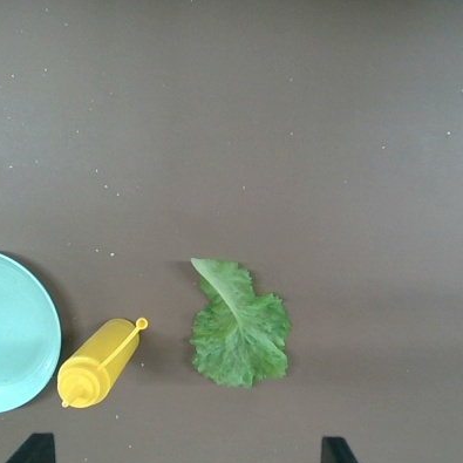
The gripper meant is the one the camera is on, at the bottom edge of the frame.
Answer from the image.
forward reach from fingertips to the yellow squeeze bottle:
0.223m.
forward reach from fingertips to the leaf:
0.356m.
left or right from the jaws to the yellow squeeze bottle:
Left.
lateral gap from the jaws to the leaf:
Right 0.035m.
